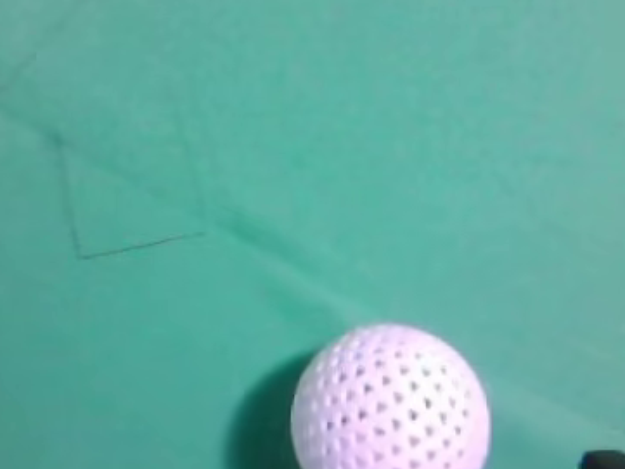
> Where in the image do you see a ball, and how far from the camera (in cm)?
(392,424), 16.6 cm
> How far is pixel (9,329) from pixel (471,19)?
13.9 cm
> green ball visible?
No
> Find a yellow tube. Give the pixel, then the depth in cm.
I can't answer that: there isn't a yellow tube in the photo.
